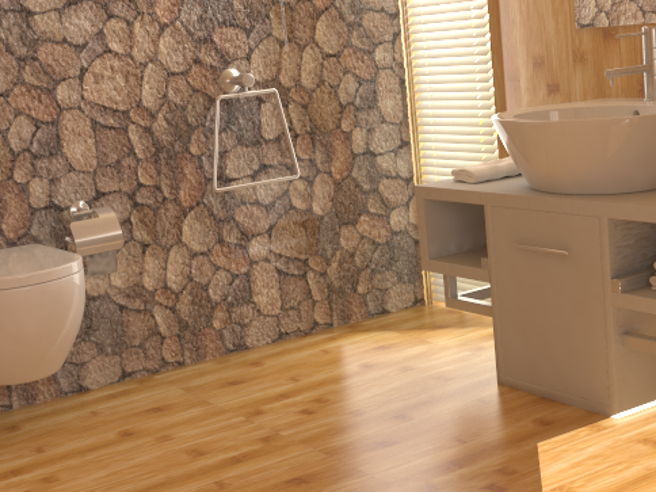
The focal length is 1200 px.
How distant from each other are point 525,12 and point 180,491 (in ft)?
6.27

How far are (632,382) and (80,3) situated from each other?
6.56 ft

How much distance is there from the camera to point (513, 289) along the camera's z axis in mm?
3372

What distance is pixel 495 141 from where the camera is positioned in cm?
410

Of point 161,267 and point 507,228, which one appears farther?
point 161,267

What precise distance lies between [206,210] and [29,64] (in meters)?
0.75

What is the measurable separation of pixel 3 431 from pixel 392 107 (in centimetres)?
180

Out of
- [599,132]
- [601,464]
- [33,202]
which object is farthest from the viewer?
[33,202]

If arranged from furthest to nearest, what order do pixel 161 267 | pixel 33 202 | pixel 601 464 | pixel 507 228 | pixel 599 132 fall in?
pixel 161 267 → pixel 33 202 → pixel 507 228 → pixel 599 132 → pixel 601 464

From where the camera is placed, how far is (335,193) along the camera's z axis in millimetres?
4293

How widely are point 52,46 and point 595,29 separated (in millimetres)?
1641

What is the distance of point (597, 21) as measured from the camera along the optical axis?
3596 millimetres

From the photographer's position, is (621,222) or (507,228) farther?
(507,228)

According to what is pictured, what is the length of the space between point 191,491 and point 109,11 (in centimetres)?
162

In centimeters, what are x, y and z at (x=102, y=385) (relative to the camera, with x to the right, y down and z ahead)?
(-73, 45, 389)

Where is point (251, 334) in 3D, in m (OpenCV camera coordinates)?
(-0.27, 0.31, 4.16)

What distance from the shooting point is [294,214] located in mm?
4212

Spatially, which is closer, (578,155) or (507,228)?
(578,155)

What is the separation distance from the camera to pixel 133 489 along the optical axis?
2.96 meters

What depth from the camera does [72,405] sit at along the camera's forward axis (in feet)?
12.3

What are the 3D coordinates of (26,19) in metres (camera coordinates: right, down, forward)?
(-0.90, -0.68, 3.65)

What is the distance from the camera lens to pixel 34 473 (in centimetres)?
316

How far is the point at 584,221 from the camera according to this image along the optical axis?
308cm
